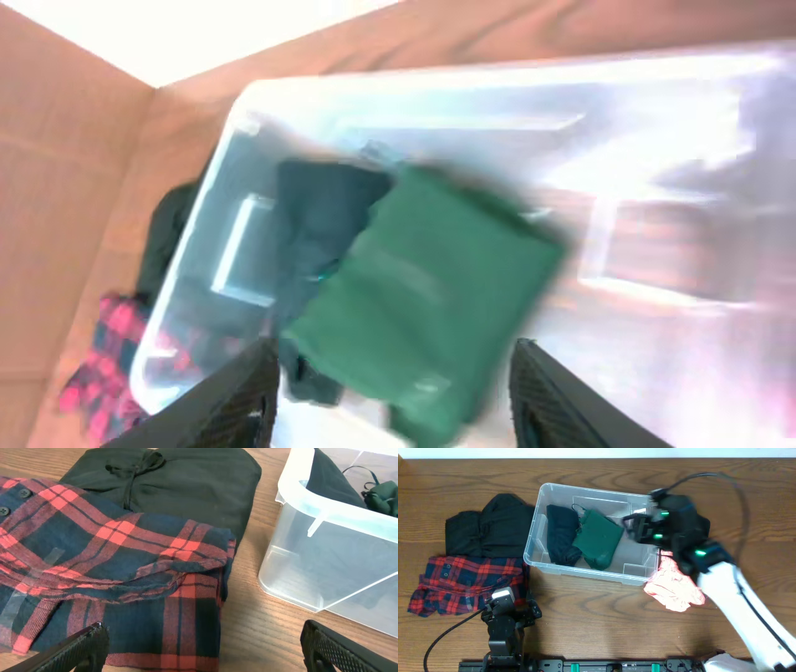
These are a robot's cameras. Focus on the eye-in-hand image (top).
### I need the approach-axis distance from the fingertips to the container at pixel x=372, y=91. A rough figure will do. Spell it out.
twenty-three centimetres

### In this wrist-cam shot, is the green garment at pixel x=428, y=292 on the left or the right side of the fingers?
right

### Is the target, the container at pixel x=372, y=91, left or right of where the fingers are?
left

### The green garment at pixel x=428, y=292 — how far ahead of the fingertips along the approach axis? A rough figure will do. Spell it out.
seventeen centimetres

